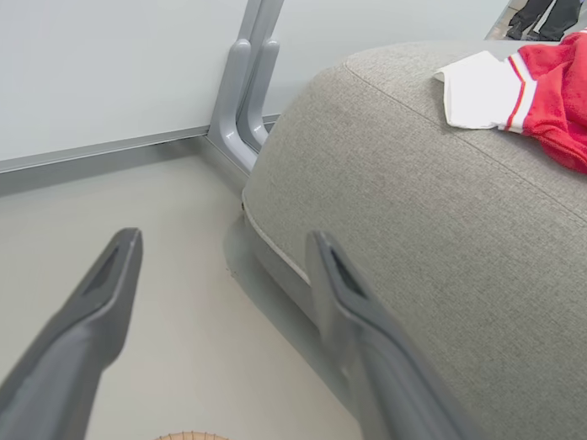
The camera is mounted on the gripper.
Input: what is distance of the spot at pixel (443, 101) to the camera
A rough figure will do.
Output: Approx. 40 cm.
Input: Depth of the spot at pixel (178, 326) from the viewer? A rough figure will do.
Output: Approx. 49 cm.
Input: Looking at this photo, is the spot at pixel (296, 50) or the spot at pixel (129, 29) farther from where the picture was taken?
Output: The spot at pixel (296, 50).
